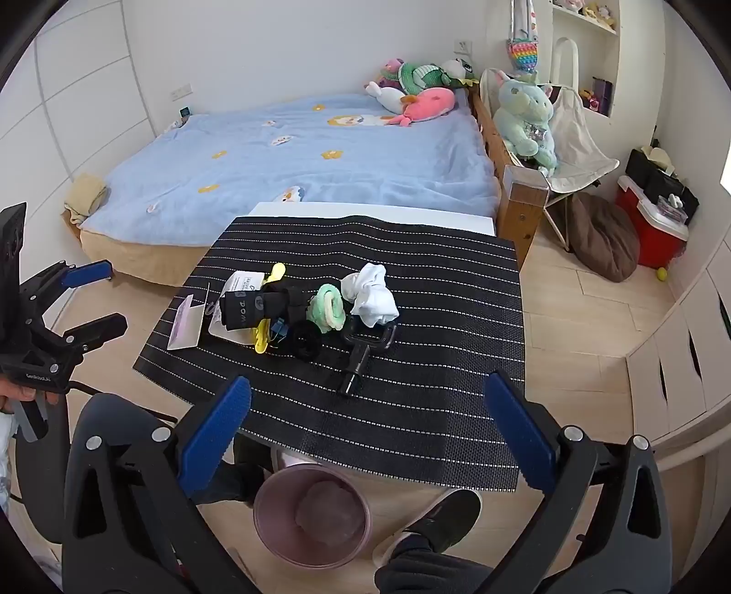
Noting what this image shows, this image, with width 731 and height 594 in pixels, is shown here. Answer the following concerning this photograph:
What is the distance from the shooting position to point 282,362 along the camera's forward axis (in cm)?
25.3

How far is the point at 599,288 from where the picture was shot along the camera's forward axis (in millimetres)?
842

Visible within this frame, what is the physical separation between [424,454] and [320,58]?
169.0cm

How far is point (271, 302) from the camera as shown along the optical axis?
9.26 inches

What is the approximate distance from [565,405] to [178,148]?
6.462 ft

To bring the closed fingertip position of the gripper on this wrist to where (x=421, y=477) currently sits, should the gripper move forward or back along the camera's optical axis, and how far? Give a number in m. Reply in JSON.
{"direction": "forward", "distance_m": 0.048}

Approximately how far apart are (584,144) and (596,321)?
75.3cm

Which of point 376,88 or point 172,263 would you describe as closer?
point 172,263

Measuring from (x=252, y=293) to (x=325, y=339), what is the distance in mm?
82

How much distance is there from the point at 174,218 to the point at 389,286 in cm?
66.7

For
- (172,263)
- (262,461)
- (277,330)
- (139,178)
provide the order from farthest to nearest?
(139,178) → (172,263) → (262,461) → (277,330)

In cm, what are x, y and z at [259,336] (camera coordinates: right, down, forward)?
(-10.1, 3.8, 25.4)

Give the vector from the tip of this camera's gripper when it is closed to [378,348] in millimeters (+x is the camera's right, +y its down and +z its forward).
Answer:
(11, 10, 118)

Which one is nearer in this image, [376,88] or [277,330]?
[277,330]

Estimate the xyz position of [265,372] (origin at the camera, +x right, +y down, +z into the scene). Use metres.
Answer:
(-0.094, 0.072, 0.247)

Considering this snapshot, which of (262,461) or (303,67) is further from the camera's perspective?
(303,67)

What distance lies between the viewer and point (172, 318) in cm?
30.5

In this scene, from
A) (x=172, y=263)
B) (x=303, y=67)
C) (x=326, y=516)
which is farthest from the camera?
(x=303, y=67)

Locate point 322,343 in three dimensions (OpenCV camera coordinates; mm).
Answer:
(-40, 45, 262)

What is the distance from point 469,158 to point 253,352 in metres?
0.565

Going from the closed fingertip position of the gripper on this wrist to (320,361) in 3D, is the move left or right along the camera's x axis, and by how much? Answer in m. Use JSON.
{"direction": "left", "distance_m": 0.042}

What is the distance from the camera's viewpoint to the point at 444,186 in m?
0.480

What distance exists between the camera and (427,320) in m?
0.267

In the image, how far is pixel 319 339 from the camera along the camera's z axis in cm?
24.9

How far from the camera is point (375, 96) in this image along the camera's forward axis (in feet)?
3.505

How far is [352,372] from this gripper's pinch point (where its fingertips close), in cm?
10.3

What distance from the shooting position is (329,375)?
242mm
